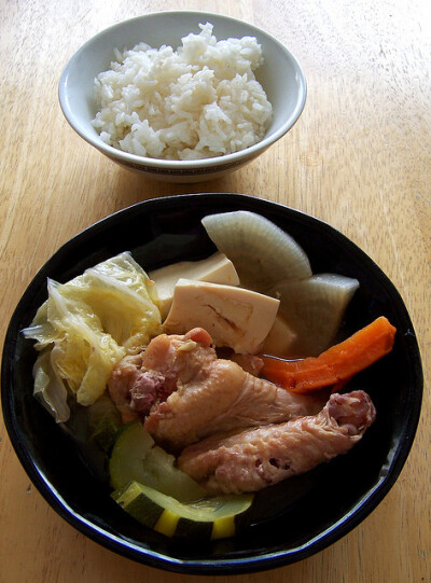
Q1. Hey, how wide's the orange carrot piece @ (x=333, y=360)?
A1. 1.5 cm wide.

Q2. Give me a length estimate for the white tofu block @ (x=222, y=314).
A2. close to 4.3 cm

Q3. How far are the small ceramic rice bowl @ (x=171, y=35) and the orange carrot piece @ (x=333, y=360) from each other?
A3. About 20.9 cm, straight-line.

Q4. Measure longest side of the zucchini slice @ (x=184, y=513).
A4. 4.9 cm, roughly.

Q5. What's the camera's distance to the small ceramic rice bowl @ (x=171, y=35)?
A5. It's roughly 45.0 cm from the lens.

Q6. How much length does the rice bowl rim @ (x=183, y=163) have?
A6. I'd guess 11.3 cm.

